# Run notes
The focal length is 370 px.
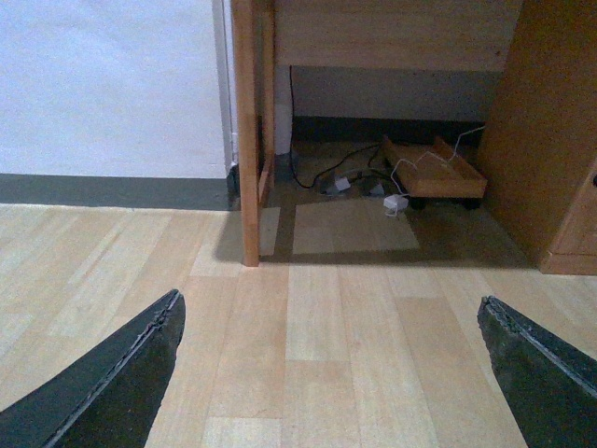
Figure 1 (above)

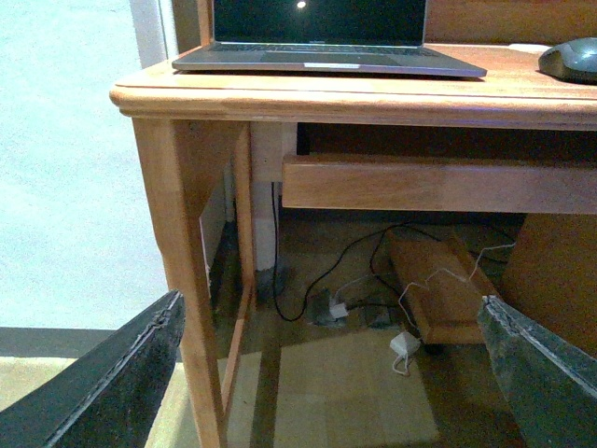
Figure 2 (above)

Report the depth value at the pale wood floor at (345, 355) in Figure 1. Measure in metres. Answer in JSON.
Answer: {"result_m": 0.723}
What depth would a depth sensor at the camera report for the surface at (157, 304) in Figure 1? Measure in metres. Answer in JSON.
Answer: {"result_m": 0.088}
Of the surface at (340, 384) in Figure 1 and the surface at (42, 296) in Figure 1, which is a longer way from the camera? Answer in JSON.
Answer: {"result": "surface at (42, 296) in Figure 1"}
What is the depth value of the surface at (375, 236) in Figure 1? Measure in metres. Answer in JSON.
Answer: {"result_m": 1.093}
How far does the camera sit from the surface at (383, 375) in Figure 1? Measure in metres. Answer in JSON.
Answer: {"result_m": 0.684}
